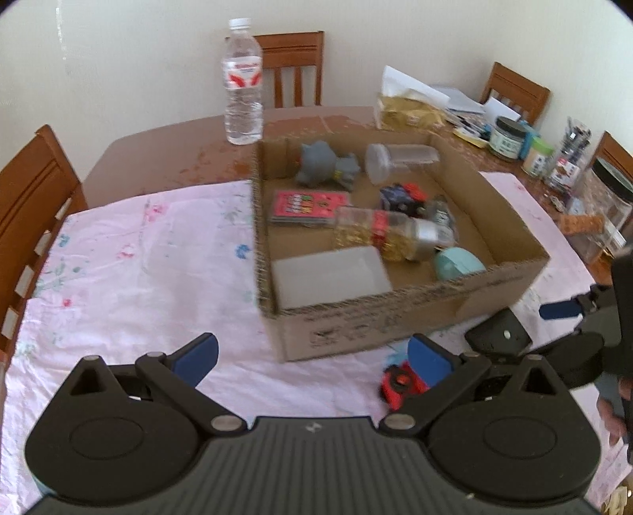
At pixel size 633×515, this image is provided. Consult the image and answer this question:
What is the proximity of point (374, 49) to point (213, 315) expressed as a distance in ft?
4.29

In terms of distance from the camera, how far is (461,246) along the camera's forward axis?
0.957 ft

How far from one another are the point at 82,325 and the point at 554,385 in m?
0.35

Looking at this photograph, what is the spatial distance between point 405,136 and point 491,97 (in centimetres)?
129.9

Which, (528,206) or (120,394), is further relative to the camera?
(528,206)

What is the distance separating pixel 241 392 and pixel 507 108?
150.2 cm

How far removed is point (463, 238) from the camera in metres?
0.30

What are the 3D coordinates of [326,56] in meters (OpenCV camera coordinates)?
(0.053, -0.886, 1.019)

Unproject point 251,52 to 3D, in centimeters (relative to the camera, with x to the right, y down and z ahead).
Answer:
(-9.5, -32.3, 35.4)

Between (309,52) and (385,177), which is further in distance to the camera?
(309,52)

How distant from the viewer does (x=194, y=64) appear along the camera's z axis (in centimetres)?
91.6

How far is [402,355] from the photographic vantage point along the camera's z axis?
23.2 cm

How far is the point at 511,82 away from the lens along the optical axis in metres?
0.96

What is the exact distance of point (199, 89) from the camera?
1009 millimetres

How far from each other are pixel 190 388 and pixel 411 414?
59 mm

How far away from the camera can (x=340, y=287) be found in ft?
0.68

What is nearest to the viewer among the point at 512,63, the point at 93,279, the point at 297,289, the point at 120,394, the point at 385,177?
the point at 120,394

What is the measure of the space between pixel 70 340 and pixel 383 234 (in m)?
0.32

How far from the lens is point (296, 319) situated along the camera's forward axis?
170mm

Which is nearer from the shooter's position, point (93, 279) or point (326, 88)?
point (93, 279)

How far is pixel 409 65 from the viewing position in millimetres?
1094

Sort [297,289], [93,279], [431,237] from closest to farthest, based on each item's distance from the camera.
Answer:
[297,289] < [431,237] < [93,279]

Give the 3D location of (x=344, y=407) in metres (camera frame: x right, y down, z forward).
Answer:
(0.023, 0.106, 0.203)
